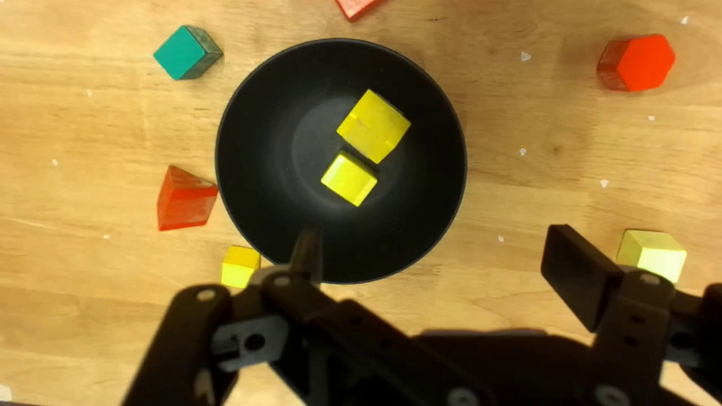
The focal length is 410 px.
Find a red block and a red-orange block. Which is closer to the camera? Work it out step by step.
Red block: at (186, 198), depth ≈ 33.4 cm
Red-orange block: at (638, 58), depth ≈ 27.6 cm
Depths: 27.6 < 33.4
Closer to the camera: red-orange block
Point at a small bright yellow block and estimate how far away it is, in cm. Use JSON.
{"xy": [650, 251], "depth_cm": 32.1}
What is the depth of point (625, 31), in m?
0.30
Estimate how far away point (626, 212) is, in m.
0.34
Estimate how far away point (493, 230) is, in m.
0.35
